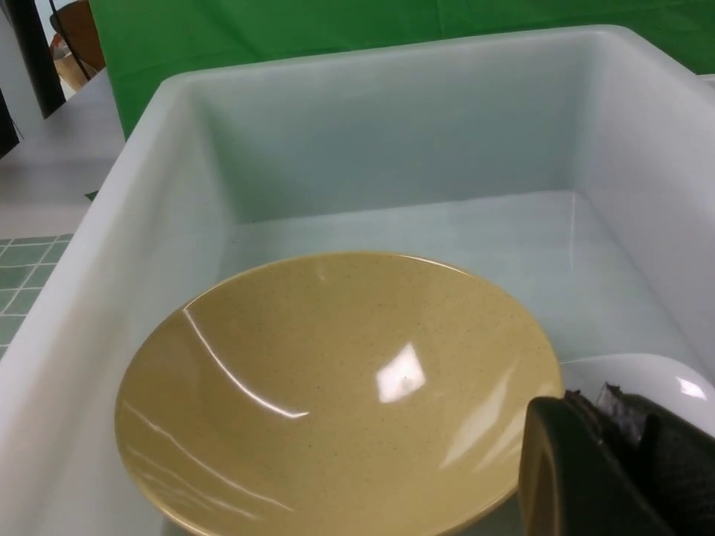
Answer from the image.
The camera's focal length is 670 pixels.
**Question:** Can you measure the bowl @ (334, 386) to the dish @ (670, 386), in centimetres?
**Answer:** Around 19.2 centimetres

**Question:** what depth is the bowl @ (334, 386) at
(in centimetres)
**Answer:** Around 41.1 centimetres

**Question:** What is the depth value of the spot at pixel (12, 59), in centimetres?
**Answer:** Around 109.0 centimetres

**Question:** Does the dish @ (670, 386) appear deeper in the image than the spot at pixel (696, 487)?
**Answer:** Yes

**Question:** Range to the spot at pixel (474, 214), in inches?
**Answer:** Around 25.5 inches

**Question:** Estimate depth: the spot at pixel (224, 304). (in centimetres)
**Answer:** Around 41.4 centimetres

